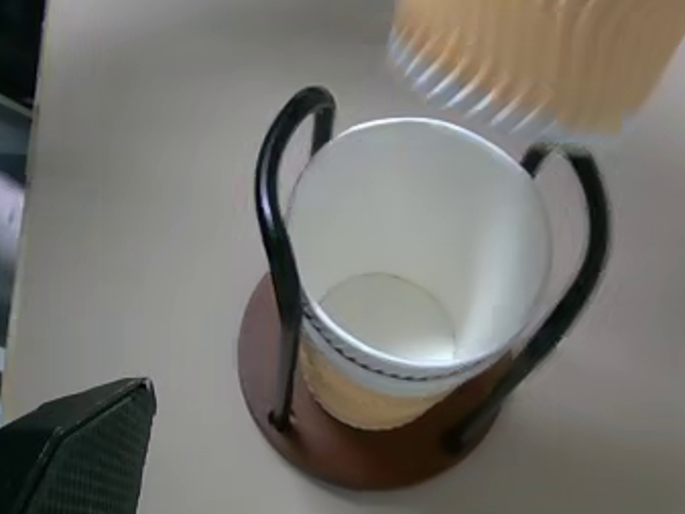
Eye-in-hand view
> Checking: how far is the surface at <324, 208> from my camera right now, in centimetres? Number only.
24.5
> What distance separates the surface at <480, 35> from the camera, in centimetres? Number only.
16.2
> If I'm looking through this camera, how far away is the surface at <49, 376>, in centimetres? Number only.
29.8
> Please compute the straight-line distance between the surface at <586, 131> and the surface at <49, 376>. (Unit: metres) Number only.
0.217
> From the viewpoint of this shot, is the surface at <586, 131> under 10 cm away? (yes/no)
No
